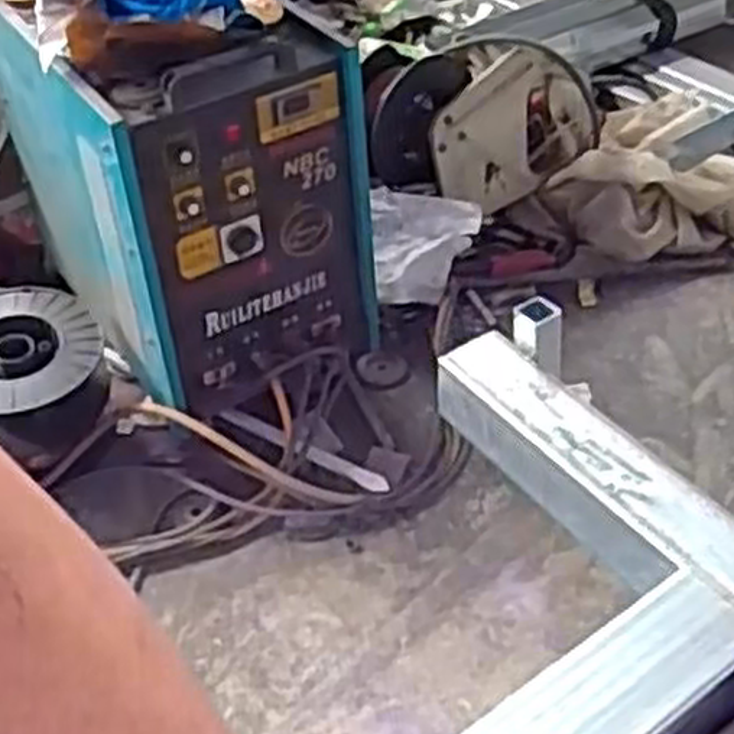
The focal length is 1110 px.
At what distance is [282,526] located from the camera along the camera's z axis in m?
1.654

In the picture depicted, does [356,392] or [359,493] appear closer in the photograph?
[359,493]

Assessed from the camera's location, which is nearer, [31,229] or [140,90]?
[140,90]

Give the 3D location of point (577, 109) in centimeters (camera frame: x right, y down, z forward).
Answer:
(44.1, -53.9, 228.3)

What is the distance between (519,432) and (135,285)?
103.8 cm

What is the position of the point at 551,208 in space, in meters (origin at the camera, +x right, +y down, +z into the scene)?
(0.357, -0.306, 2.133)

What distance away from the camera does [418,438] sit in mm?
1746

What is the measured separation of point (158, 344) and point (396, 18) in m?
1.554

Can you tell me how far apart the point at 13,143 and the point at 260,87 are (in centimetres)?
66.2

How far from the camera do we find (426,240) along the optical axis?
1.893 meters

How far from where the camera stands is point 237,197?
151.6 cm

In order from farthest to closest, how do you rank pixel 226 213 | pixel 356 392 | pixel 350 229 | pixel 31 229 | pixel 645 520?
pixel 31 229 > pixel 356 392 > pixel 350 229 > pixel 226 213 > pixel 645 520

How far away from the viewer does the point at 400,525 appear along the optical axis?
1.669 metres

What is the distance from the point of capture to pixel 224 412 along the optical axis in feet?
5.668

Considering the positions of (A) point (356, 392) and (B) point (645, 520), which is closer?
(B) point (645, 520)

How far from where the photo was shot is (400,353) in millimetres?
1910

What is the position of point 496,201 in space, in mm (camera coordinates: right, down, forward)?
(243, -311, 2068)

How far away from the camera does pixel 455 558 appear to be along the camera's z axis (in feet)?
5.333

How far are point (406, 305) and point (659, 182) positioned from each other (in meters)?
0.548

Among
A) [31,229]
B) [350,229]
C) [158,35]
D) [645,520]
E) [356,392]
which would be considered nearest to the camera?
[645,520]

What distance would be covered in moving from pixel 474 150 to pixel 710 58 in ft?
3.204

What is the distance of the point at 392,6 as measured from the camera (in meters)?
2.836

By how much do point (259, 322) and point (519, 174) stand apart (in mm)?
683
